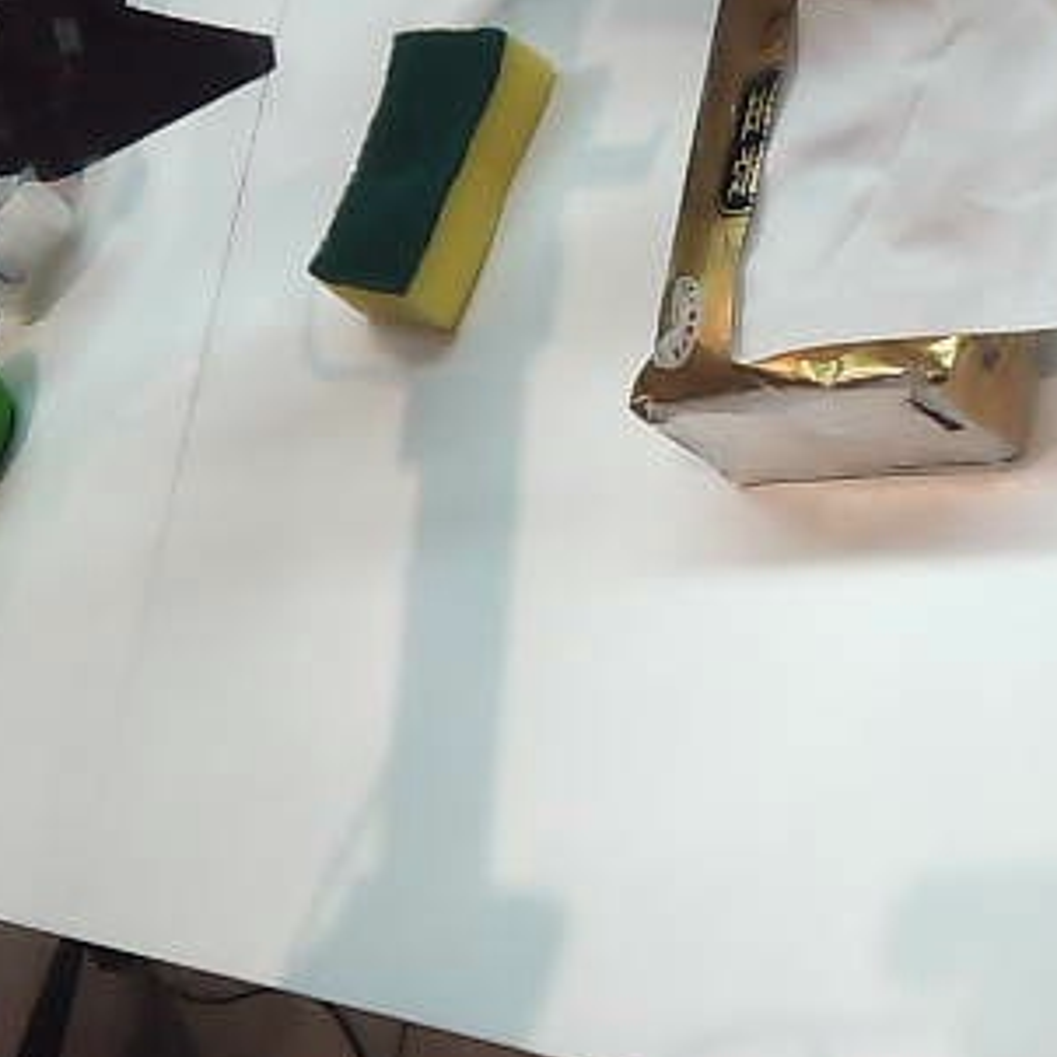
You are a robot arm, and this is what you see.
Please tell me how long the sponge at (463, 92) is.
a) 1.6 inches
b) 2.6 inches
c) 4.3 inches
c
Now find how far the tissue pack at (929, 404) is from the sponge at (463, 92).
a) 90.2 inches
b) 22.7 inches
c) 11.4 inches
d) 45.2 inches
c
